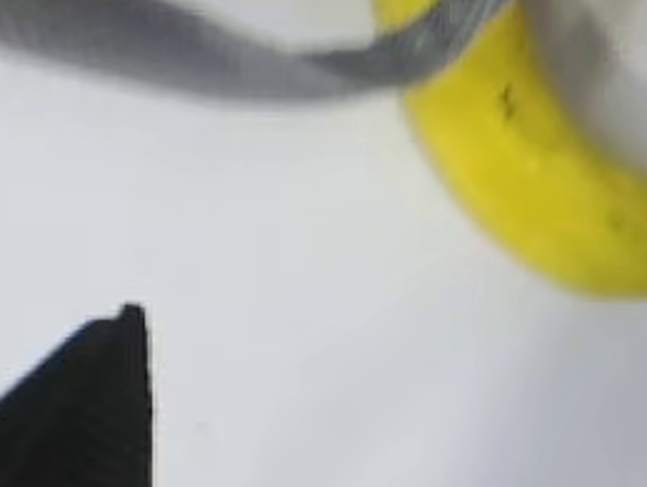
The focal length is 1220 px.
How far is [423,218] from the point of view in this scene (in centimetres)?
33.2

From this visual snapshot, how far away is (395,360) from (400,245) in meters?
0.031

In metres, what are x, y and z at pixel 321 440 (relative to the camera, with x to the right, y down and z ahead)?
(0.000, 0.053, 0.341)

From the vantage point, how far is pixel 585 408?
0.323 metres

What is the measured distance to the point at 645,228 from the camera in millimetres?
287

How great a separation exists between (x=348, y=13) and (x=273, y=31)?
0.072ft

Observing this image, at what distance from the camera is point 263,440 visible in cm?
34.5

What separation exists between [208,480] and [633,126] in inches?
5.94

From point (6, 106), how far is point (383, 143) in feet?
0.361

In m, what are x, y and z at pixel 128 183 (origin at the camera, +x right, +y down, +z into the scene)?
(-0.054, -0.017, 0.352)

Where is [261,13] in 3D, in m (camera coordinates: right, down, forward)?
(-0.018, -0.064, 0.341)

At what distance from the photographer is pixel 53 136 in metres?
0.357

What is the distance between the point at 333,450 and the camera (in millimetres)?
340

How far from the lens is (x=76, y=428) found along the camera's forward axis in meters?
0.101

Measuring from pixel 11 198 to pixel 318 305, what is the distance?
3.70 inches

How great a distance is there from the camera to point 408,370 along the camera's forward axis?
33.4cm

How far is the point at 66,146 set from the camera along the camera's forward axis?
356mm

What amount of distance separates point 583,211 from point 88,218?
14.3cm
